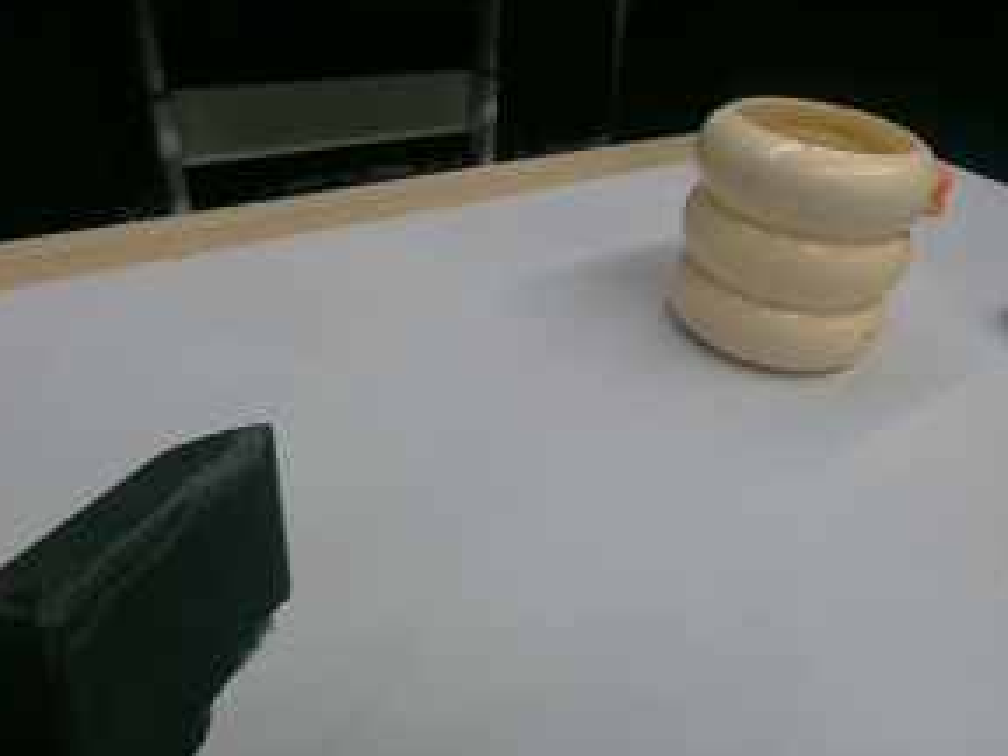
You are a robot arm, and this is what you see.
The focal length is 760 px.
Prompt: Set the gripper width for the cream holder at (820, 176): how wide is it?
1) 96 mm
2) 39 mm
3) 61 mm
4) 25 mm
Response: 1)

